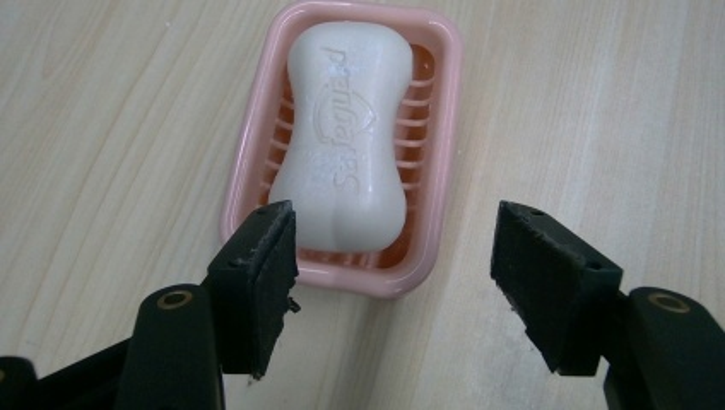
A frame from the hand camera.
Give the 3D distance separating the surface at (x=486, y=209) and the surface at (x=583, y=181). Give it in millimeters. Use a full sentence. The surface at (x=486, y=209) and the surface at (x=583, y=181) sit about 48 mm from each other.
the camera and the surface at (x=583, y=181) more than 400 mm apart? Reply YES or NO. NO
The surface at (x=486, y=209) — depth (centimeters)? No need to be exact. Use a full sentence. The z-distance from the camera to the surface at (x=486, y=209) is 17 cm.
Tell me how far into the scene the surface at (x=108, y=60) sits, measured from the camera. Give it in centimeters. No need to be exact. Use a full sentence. From the viewpoint of this photo, the surface at (x=108, y=60) is 20 cm away.
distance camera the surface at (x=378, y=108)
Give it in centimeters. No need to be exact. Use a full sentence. The camera is separated from the surface at (x=378, y=108) by 14 cm.
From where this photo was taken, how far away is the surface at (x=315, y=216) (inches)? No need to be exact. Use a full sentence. Looking through the camera, the surface at (x=315, y=216) is about 5 in away.
